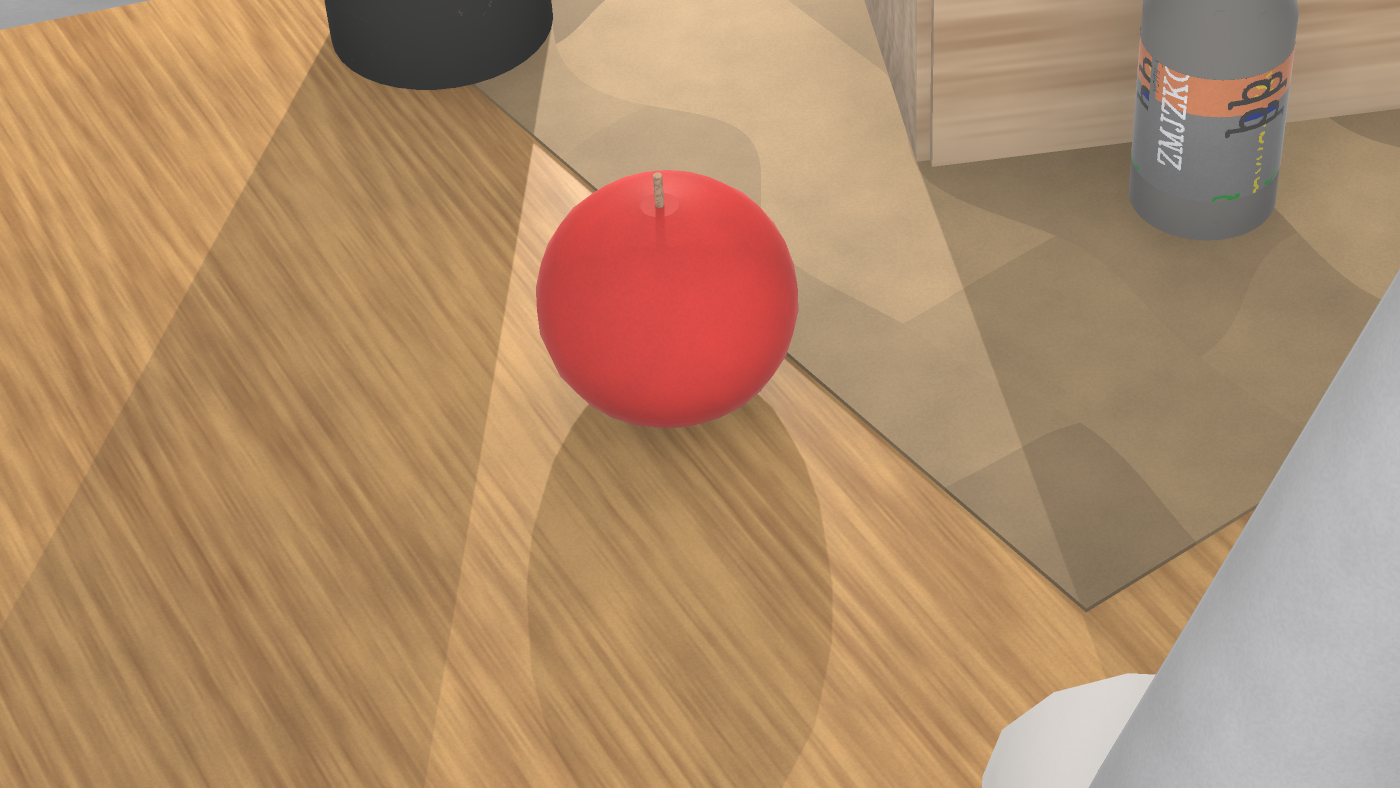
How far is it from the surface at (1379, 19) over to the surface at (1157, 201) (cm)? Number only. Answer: 9.4
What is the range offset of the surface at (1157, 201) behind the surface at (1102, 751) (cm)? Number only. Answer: 29.6
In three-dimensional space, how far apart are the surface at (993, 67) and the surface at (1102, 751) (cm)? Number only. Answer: 35.0
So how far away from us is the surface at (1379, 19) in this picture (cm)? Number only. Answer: 81.6
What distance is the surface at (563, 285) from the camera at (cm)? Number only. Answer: 71.8
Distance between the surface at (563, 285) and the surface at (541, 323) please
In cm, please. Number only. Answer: 1.9
